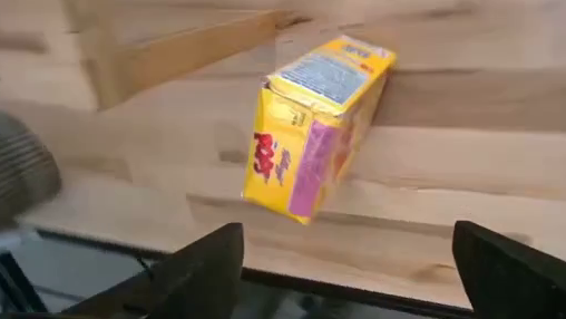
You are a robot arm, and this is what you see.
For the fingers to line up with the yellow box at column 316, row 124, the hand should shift 1 cm to the left.
